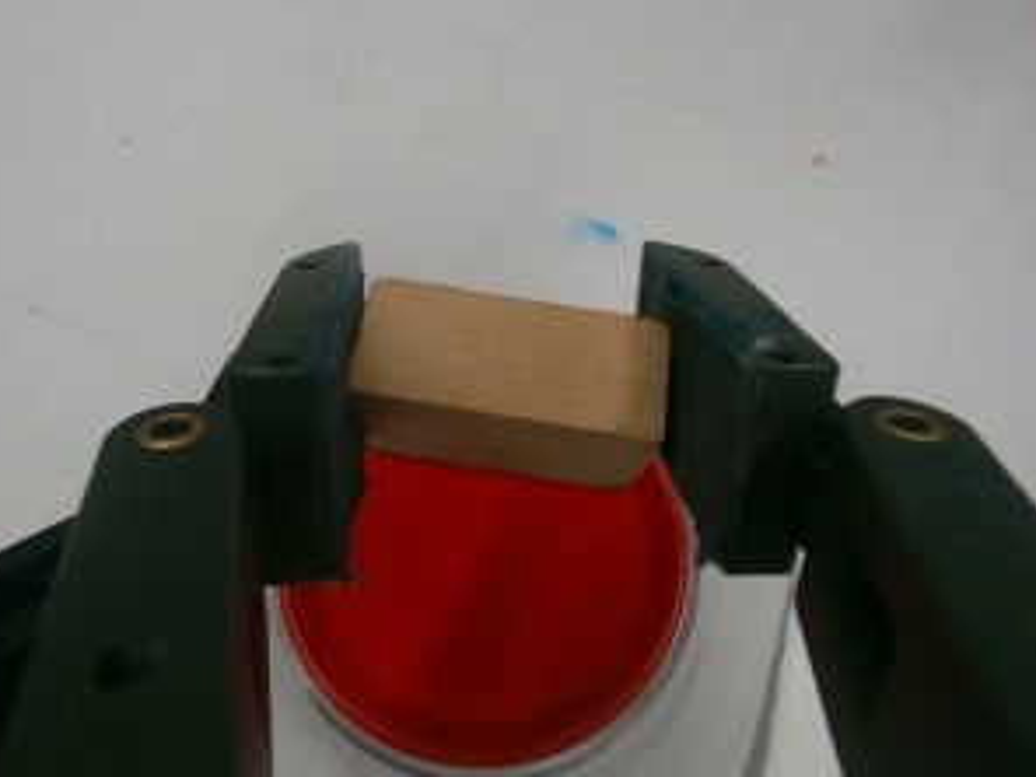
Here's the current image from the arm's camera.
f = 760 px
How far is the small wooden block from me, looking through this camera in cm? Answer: 8.8 cm.
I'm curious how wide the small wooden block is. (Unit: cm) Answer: 2.1 cm.
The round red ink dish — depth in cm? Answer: 13.5 cm.
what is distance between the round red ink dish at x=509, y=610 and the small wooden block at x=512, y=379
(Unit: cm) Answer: 6.4 cm.
